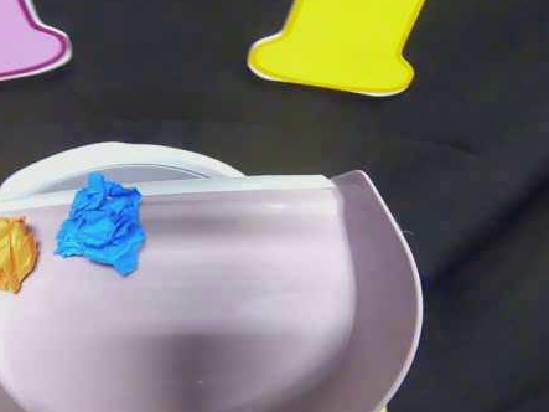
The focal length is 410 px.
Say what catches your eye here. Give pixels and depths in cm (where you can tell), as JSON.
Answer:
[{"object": "orange wad", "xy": [5, 253]}, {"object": "garbage bin", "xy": [130, 171]}, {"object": "blue wad", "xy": [103, 222], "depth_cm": 15.8}]

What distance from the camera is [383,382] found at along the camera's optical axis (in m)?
0.12

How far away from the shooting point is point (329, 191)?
18.8cm

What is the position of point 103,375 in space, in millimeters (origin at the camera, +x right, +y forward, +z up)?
(-62, 125, -71)

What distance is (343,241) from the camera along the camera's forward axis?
17.7cm

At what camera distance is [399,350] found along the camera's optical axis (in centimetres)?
12.4

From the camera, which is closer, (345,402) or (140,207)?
(345,402)

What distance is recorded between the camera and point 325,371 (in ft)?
0.46

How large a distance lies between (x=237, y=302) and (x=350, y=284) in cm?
4.9

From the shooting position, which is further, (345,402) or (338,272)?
(338,272)

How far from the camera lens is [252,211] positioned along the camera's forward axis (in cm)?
17.7

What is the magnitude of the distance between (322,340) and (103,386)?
0.290ft

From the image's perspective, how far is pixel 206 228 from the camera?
170 millimetres

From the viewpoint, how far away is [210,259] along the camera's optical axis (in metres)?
0.16

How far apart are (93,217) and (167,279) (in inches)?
1.79

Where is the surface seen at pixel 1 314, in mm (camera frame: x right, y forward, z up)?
(-115, 133, -48)

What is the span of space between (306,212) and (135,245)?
0.08 meters
